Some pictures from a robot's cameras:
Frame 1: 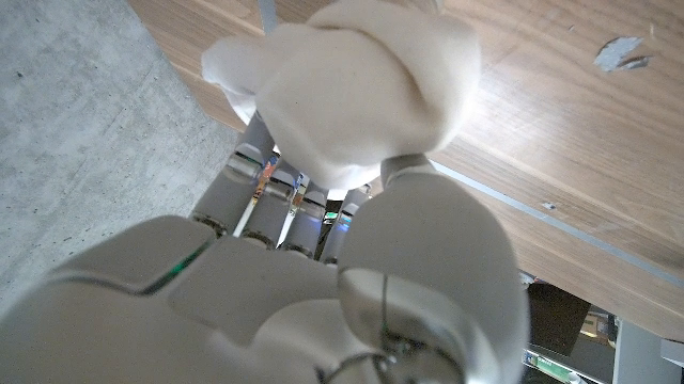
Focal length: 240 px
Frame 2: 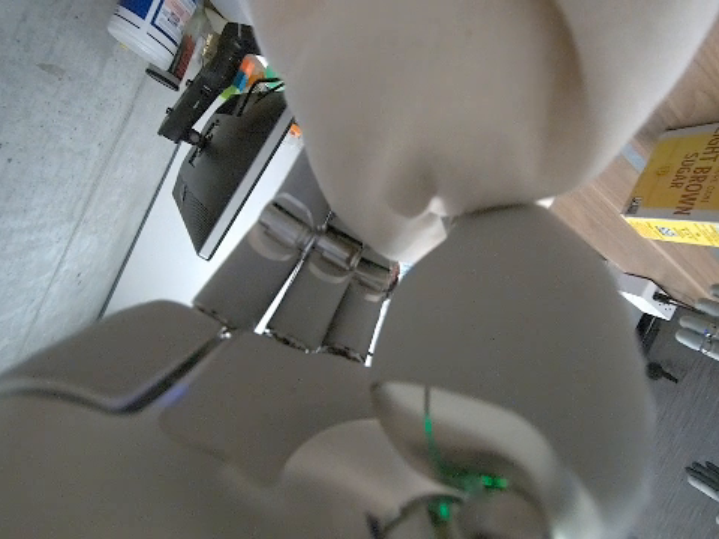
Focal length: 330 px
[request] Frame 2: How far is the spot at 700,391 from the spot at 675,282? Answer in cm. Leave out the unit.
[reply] 138.7
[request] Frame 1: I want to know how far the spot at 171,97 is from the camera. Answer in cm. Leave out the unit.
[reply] 47.5
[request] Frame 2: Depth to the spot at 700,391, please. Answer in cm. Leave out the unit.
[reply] 143.5
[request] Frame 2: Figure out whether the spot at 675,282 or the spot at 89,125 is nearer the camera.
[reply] spot at 675,282
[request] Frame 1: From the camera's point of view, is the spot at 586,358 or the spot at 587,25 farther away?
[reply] spot at 586,358
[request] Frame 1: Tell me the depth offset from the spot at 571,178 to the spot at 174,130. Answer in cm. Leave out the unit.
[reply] 25.2
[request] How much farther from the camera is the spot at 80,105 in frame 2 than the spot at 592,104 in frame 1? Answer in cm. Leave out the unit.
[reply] 83.2
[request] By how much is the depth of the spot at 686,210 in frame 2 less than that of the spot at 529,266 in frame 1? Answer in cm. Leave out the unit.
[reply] 30.3
